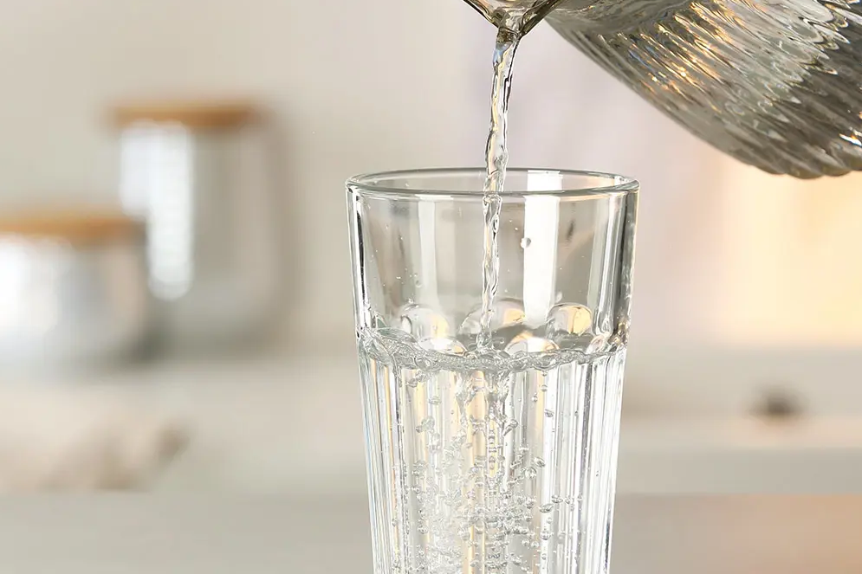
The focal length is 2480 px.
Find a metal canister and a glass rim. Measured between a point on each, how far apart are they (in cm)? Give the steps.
Metal canister: at (205, 217), depth ≈ 158.0 cm
Glass rim: at (475, 194), depth ≈ 75.2 cm
Difference in the image plane ≈ 10.4 cm
Depth difference = 158.0 - 75.2 = 82.8 cm
Distance = √(difference in the image plane² + depth difference²) = √(10.4² + 82.8²) = 83.5 cm
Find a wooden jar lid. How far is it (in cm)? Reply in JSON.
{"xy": [62, 226], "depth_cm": 149.4}
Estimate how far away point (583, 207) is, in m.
0.753
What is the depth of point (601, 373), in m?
0.770
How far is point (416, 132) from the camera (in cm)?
165.4
